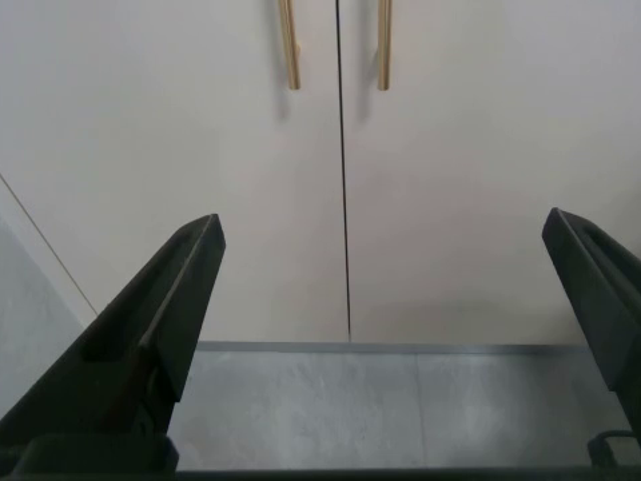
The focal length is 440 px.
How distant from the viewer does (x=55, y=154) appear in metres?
0.488

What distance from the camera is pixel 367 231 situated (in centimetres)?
54.4

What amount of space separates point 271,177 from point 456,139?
0.203 metres

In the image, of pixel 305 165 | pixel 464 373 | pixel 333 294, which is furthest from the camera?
pixel 464 373

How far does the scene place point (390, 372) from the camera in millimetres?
825

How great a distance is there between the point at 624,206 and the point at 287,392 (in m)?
0.621

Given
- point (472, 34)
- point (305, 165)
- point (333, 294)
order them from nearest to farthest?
point (472, 34) < point (305, 165) < point (333, 294)

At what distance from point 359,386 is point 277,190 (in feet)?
1.523

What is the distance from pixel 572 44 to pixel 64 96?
47.6 cm

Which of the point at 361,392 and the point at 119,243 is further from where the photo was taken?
the point at 361,392

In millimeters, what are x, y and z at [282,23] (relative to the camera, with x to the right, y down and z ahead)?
(-31, -178, 360)

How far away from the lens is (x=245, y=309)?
67.4 cm

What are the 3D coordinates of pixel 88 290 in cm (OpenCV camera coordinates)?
(-33.6, 7.3, 65.6)

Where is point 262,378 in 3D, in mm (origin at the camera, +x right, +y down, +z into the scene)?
(-109, 263, 833)

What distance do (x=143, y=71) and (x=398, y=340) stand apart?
1.738 feet

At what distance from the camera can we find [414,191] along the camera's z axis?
1.622 feet

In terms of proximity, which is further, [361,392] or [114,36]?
[361,392]

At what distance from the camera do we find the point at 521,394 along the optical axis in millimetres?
766

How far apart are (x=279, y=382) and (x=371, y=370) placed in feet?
0.580

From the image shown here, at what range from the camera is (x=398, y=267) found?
588 mm

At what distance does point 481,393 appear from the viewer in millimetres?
775

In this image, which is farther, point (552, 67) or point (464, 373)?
point (464, 373)

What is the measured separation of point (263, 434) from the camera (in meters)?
0.751
